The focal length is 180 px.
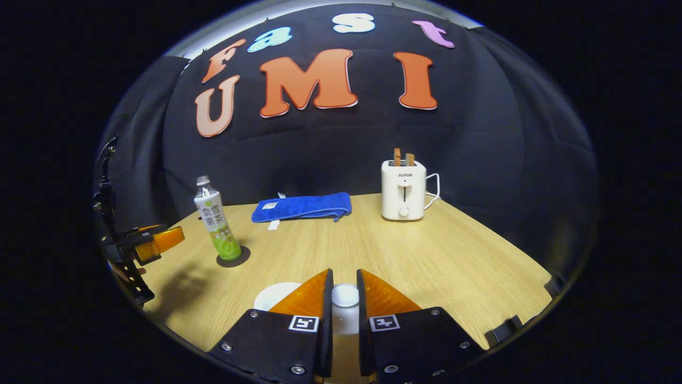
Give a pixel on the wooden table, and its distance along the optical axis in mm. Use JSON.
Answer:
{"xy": [452, 256], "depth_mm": 271}

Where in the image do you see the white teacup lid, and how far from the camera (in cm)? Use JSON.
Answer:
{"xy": [344, 296], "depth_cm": 11.1}

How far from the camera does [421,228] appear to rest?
41.0 cm

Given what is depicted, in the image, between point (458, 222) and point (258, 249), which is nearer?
point (258, 249)

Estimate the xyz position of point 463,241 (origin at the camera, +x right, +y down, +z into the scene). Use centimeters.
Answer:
(28.2, 11.7, 30.9)

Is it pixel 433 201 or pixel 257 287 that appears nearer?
pixel 257 287

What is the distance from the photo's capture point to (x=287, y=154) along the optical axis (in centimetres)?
63.5

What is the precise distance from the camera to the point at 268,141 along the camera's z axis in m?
0.604

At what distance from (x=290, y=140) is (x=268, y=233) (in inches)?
15.81

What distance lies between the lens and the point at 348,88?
1.705 feet

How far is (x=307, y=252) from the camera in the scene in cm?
35.5

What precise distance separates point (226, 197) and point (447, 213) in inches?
36.61

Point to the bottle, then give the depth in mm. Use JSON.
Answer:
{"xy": [217, 226], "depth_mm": 267}

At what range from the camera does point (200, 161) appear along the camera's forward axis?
59.9cm

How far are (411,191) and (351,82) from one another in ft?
1.637

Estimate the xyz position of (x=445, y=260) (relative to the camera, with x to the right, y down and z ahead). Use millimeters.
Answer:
(201, 140, 267)

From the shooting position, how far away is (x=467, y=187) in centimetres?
60.7

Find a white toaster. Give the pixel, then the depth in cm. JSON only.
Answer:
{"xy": [403, 189], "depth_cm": 43.7}

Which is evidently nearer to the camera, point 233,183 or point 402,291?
point 402,291

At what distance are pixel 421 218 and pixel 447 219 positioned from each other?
0.083 meters

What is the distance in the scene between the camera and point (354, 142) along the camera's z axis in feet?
2.040
